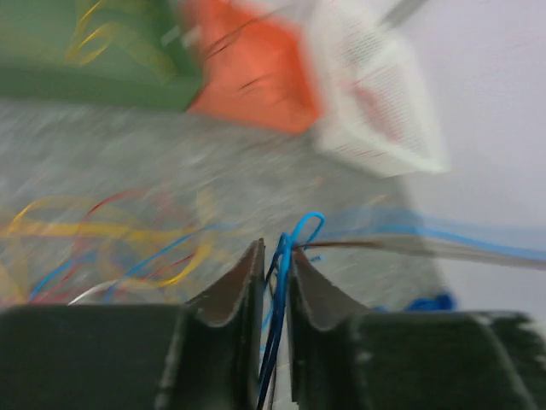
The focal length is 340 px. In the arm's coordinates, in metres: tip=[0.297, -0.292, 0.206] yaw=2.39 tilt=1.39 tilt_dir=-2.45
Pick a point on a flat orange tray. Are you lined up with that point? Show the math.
Flat orange tray: pixel (256, 77)
Spot straight below the gripper: (146, 311)
Error right in the image ≈ 0.096 m
Error up in the image ≈ 0.338 m
Image right, in the arm's axes = (cos(yaw), sin(yaw)) = (cos(2.39), sin(2.39)) = (-0.731, 0.683)
Image up, in the arm's axes = (-sin(yaw), cos(yaw)) = (-0.683, -0.731)
Move = error right × image right + error up × image up = 0.096 × (-0.731, 0.683) + 0.338 × (-0.683, -0.731) = (-0.301, -0.182) m
Goal = tip + move = (0.297, -0.292) + (-0.301, -0.182) = (-0.004, -0.474) m
Distance to move = √((-0.301)² + (-0.182)²) = 0.352 m
Lined up (within 0.02 m)? 0.352 ≥ 0.02, so no
